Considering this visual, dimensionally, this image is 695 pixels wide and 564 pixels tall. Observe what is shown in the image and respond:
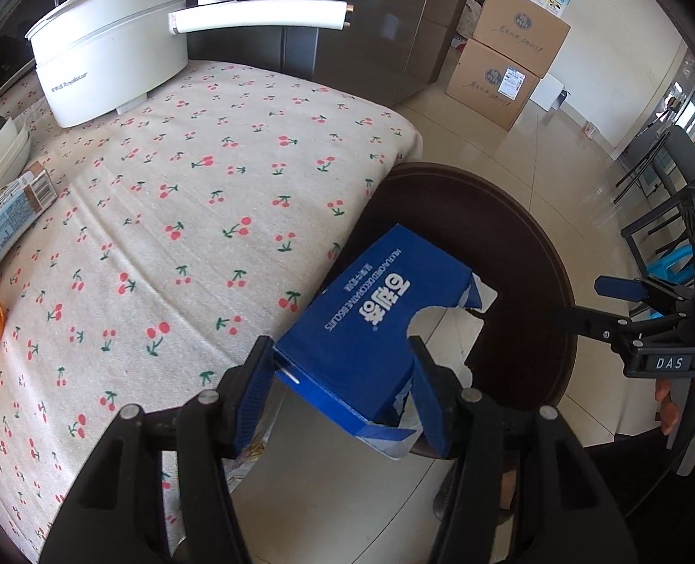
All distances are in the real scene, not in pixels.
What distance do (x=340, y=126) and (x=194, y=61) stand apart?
30.8cm

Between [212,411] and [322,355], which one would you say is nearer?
[212,411]

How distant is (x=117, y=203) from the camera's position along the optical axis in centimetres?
14.5

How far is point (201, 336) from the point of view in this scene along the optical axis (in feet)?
0.390

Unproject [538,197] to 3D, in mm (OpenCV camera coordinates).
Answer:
(642, -276, 745)

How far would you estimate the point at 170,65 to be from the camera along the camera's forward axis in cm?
20.9

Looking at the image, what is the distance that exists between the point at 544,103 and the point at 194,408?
2252mm

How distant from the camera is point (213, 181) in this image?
0.165 metres

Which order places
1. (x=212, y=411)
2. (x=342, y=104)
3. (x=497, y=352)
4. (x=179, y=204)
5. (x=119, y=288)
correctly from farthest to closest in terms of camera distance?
(x=497, y=352), (x=342, y=104), (x=179, y=204), (x=119, y=288), (x=212, y=411)

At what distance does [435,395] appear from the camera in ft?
0.251

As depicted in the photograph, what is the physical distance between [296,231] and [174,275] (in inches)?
2.88

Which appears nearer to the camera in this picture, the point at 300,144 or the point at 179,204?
the point at 179,204

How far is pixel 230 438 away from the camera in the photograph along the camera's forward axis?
0.204ft

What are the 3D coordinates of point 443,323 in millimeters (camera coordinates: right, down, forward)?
(41, 18, 114)

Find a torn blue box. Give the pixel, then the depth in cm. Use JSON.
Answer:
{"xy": [373, 323], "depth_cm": 10.9}

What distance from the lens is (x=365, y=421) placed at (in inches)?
3.54

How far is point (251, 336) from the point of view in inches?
4.88

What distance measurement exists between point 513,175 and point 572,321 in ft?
2.732
